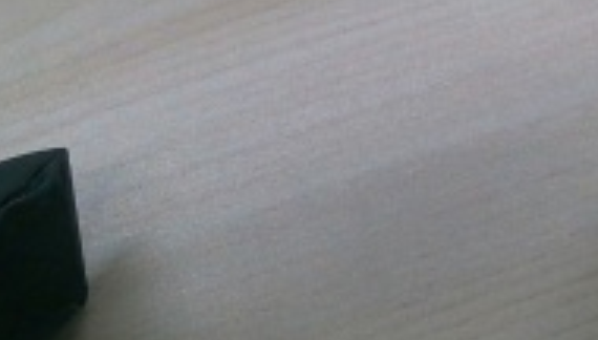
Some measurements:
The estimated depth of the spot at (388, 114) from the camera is 109 millimetres.
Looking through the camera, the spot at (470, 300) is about 96 millimetres away.
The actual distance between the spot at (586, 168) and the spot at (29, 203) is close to 79 millimetres.
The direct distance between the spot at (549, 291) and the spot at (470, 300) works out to 11 millimetres.
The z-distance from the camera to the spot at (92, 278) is 102 millimetres.
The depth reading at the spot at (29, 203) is 77 millimetres.
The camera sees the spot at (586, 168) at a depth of 103 millimetres.
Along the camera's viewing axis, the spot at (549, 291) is 96 millimetres out.
